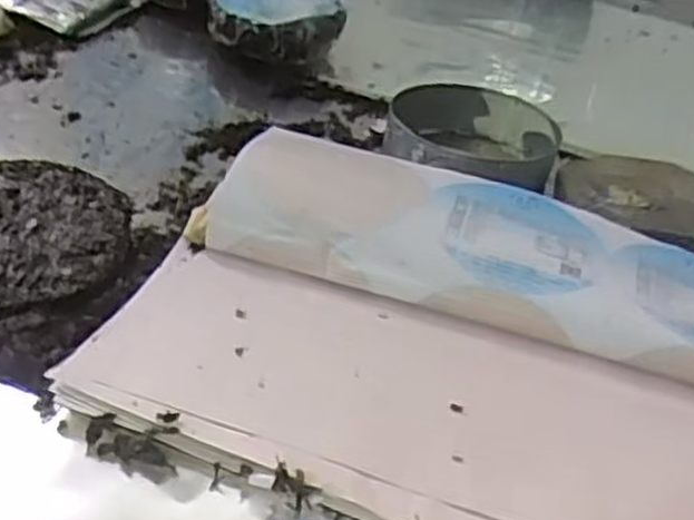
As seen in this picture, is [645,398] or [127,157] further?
[127,157]

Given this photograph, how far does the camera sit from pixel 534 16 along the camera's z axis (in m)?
1.418

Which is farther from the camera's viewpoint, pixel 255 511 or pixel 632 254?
pixel 632 254

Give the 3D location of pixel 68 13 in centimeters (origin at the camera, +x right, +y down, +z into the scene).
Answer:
(-34.8, -30.7, 106.3)

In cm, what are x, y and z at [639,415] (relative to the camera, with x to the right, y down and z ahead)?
(21.1, 11.3, 62.0)

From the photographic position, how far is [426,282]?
68.5cm

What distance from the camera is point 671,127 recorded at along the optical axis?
4.799 ft

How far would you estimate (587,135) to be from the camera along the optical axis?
4.794 feet

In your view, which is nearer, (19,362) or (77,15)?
(19,362)

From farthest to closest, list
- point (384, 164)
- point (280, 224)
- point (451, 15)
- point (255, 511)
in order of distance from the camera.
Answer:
1. point (451, 15)
2. point (384, 164)
3. point (280, 224)
4. point (255, 511)

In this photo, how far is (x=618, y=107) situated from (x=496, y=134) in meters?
0.523

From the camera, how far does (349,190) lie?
739 mm

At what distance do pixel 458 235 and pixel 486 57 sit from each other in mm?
639

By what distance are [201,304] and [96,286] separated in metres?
0.087

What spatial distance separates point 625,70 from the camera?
4.467 feet

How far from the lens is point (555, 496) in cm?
53.7

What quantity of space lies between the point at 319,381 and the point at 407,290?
13.9 cm

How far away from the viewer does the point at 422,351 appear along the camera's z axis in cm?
63.4

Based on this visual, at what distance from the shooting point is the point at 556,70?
1.340 m

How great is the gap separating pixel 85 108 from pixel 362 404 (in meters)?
0.516

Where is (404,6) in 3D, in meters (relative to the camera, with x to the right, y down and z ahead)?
(0.088, -0.386, 1.321)

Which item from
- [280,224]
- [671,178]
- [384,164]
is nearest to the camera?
[280,224]

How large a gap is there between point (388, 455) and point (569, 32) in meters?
0.996
